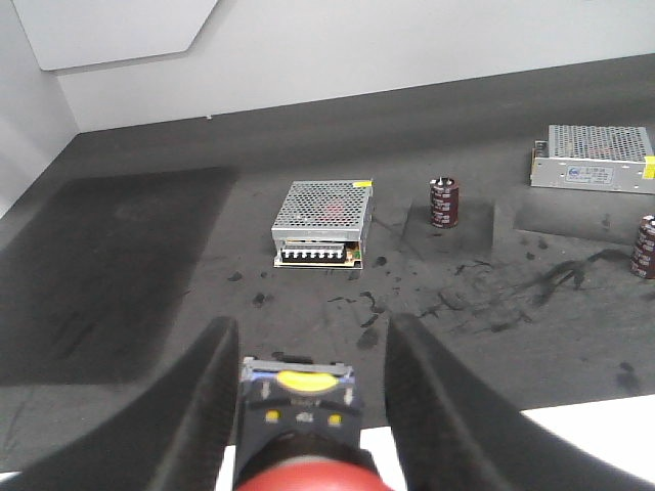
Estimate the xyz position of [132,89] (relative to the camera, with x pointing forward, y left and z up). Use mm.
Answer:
(964, 345, 254)

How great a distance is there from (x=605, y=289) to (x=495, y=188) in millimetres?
201

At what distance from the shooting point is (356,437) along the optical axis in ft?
0.330

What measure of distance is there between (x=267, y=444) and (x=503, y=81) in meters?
0.960

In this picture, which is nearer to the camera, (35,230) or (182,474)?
(182,474)

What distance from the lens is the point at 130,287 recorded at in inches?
21.69

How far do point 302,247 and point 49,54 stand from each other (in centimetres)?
66.7

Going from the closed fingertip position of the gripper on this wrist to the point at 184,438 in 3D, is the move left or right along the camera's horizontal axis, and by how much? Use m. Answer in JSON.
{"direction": "left", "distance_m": 0.018}

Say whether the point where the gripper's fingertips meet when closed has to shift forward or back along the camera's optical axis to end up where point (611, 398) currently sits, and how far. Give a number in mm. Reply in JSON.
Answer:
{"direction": "forward", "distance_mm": 243}

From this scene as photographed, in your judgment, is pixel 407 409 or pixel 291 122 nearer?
pixel 407 409

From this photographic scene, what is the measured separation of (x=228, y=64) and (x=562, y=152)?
0.607 m

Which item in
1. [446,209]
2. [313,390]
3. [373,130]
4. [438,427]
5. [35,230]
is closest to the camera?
[438,427]

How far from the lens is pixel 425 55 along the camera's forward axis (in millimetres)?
947

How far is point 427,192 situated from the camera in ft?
2.087

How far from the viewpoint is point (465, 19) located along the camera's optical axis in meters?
0.914

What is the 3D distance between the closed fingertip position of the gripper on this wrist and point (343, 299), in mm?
371

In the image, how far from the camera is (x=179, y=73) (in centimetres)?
95.0

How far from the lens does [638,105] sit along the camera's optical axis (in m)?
0.773

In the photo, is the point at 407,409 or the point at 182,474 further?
the point at 407,409

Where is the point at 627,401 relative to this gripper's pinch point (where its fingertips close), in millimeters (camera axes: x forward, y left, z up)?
(215, -207, -88)

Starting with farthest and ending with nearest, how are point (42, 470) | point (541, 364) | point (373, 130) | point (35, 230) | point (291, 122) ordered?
point (291, 122)
point (373, 130)
point (35, 230)
point (541, 364)
point (42, 470)

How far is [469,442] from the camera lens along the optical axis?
70mm

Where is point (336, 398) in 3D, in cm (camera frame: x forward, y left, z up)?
(10.6, -0.5, -3.7)

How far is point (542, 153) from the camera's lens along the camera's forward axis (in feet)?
2.003

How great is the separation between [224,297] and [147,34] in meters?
0.584

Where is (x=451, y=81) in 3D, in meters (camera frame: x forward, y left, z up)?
(0.973, -0.263, 0.273)

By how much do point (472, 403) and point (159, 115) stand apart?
3.282 ft
